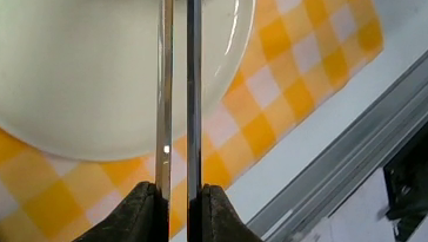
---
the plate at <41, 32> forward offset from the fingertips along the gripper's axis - 5 in
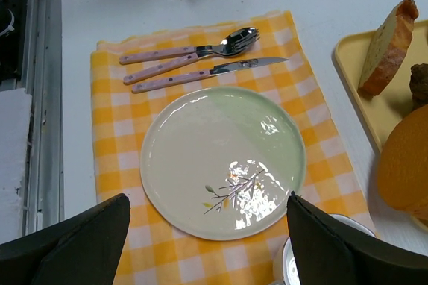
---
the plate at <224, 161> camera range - 15 in
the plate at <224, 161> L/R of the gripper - right
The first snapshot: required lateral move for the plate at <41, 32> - left
